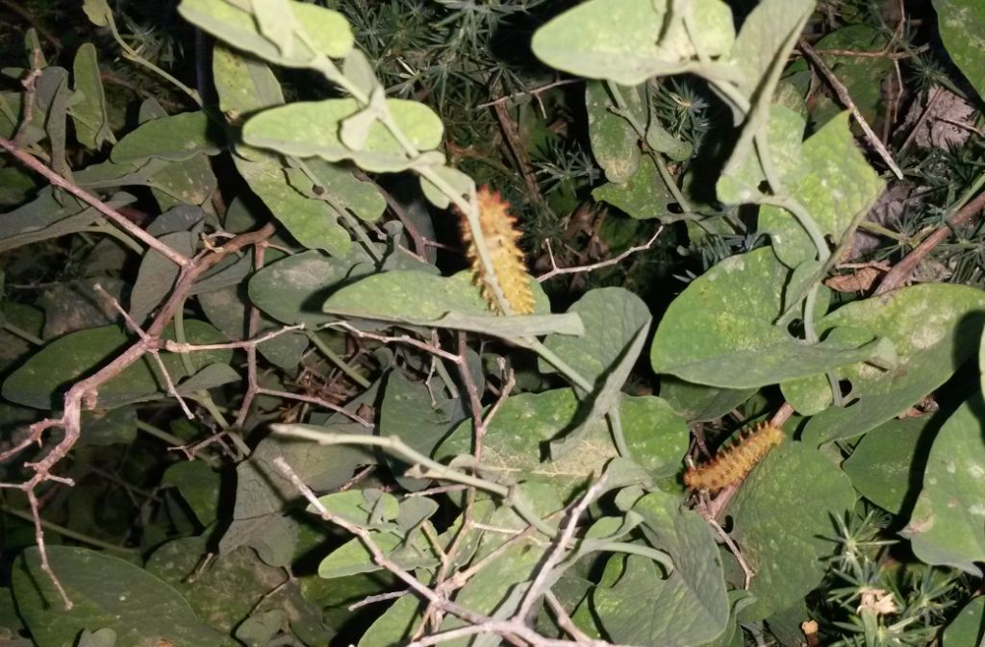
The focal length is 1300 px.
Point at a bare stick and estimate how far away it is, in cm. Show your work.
Position in the image: (227, 345)
Edges: (162, 348), (303, 329)
Apparent size = √((303 − 162)² + (348 − 329)²) = 142 px
Actual size ≈ 3.6 cm
Depth = focal length × actual size / apparent size = 1300 × 3.6 / 142 = 33.0 cm
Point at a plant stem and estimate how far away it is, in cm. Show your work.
Position in the image: (337, 360)
Edges: (305, 330), (367, 388)
Apparent size = √((367 − 305)² + (388 − 330)²) = 85 px
Actual size ≈ 2.6 cm
Depth = focal length × actual size / apparent size = 1300 × 2.6 / 85 = 39.8 cm
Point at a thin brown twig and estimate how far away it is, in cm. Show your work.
Position in the image: (252, 349)
Edges: (240, 428), (260, 246)
Apparent size = √((260 − 240)² + (428 − 246)²) = 183 px
Actual size ≈ 5.2 cm
Depth = focal length × actual size / apparent size = 1300 × 5.2 / 183 = 36.9 cm
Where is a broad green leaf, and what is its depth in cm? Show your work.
Position in the image: (442, 306)
Edges: (336, 291), (580, 323)
Apparent size = √((580 − 336)² + (323 − 291)²) = 246 px
Actual size ≈ 5.2 cm
Depth = focal length × actual size / apparent size = 1300 × 5.2 / 246 = 27.5 cm
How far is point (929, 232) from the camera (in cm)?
33.2
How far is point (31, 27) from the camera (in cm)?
48.0
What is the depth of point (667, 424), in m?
0.32
